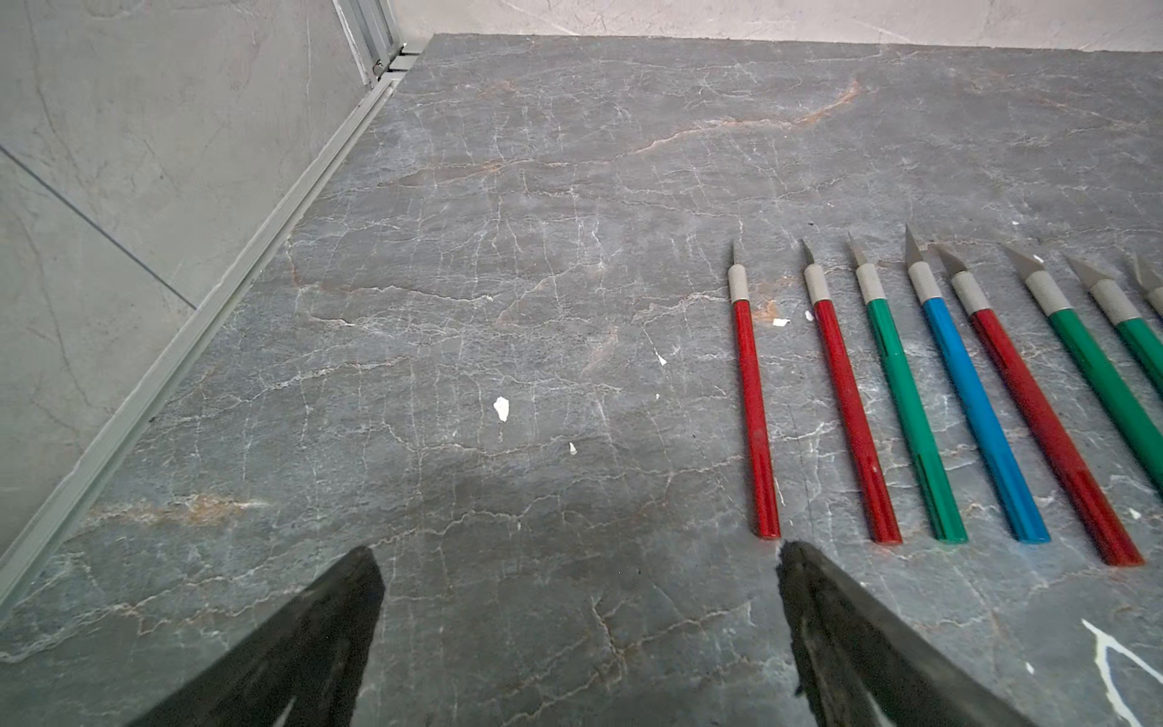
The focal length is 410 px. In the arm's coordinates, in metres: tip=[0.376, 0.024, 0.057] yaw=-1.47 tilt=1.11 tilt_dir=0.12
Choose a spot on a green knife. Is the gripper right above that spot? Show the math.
Green knife: pixel (902, 385)
Going straight down, the gripper lands at: (586, 604)
Gap right in the image: about 0.126 m
Gap up in the image: about 0.069 m
Image right, in the arm's axes = (cos(yaw), sin(yaw)) = (cos(-1.47), sin(-1.47)) = (0.101, -0.995)
Image up, in the arm's axes = (-sin(yaw), cos(yaw)) = (0.995, 0.101)
Move = gap right * image right + gap up * image up = 0.126 * (0.101, -0.995) + 0.069 * (0.995, 0.101) = (0.081, -0.118) m
New position = tip + move = (0.376, 0.024) + (0.081, -0.118) = (0.457, -0.094) m
Distance to move = sqrt(0.081^2 + (-0.118)^2) = 0.143 m
Lined up (within 0.02 m)? 0.143 >= 0.02, so no
